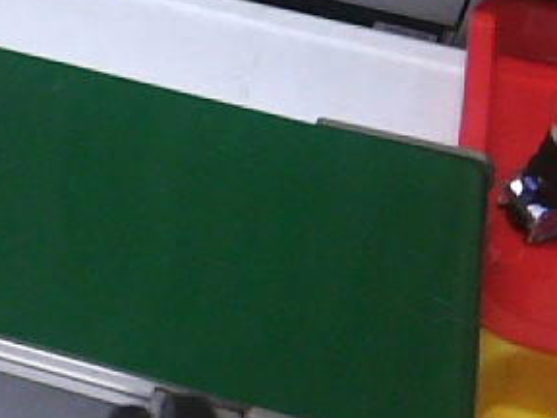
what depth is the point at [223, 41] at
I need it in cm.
around 56.7 centimeters
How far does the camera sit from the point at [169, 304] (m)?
around 0.351 meters
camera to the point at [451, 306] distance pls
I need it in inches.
around 14.8 inches
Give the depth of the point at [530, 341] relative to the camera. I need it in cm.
around 41.9 centimeters
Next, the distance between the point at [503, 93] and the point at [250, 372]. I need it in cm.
around 29.7 centimeters
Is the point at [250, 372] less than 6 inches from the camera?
nope
